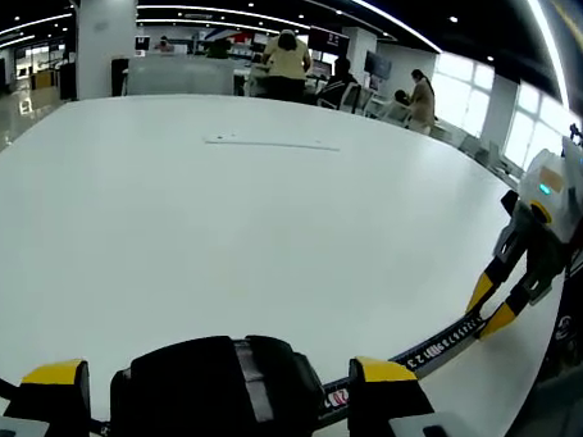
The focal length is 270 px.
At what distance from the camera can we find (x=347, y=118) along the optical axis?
107.6 cm

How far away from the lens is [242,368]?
2.96 inches

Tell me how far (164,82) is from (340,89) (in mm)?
2400

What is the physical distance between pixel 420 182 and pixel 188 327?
58.3 cm

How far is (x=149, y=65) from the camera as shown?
2.871 feet

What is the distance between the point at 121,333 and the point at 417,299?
26.1 cm

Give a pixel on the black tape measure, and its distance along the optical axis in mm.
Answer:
(215, 412), 60 mm

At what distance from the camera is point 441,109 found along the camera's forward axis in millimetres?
4953

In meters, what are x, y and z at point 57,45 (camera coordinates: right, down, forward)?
(-4.781, -4.019, 3.342)

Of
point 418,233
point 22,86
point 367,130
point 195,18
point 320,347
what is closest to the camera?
point 320,347

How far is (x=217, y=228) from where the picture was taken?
0.26m

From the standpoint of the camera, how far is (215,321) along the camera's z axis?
17.6cm

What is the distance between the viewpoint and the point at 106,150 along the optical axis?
0.37 m

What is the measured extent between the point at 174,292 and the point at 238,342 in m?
0.12

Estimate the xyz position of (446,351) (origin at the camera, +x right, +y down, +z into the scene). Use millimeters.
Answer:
(140, 108, 185)

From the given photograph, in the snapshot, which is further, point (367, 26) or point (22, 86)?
point (367, 26)

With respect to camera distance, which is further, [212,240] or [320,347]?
[212,240]

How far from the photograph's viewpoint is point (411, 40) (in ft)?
16.66
